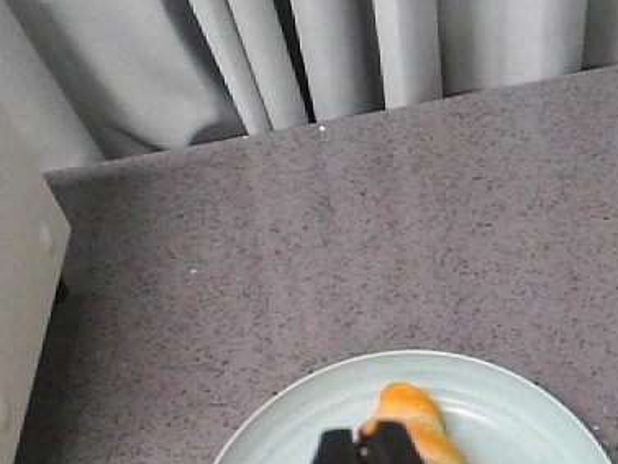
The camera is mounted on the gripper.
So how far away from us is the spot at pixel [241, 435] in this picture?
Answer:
397 mm.
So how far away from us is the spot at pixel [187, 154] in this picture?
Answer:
608 mm.
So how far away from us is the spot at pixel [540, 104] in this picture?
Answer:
590 mm.
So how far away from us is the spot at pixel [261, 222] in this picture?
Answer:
545 mm.
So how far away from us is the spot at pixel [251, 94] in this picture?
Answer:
605 mm.
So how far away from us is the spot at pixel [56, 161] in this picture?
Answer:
624 mm.
